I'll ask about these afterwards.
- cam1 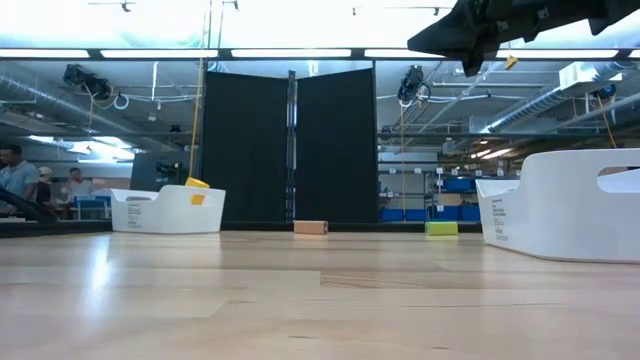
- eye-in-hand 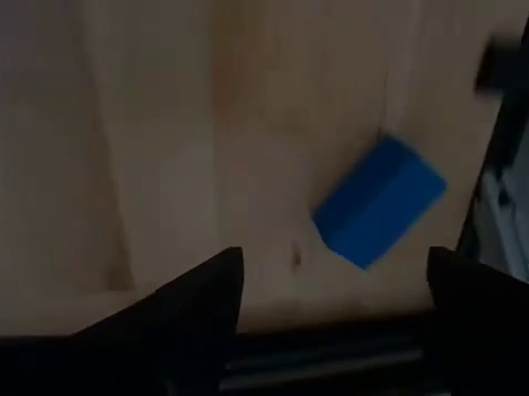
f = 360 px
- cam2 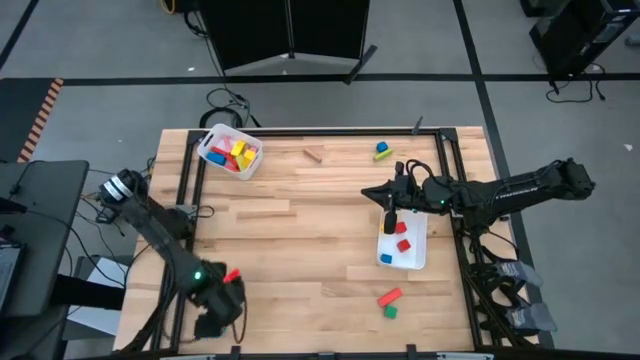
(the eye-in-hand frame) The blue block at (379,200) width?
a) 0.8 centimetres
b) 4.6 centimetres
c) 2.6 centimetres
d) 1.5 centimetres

b)

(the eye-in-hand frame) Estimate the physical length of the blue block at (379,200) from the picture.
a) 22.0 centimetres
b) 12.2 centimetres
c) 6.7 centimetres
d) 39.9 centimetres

c)

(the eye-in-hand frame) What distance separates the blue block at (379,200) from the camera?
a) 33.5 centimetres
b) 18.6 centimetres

b)

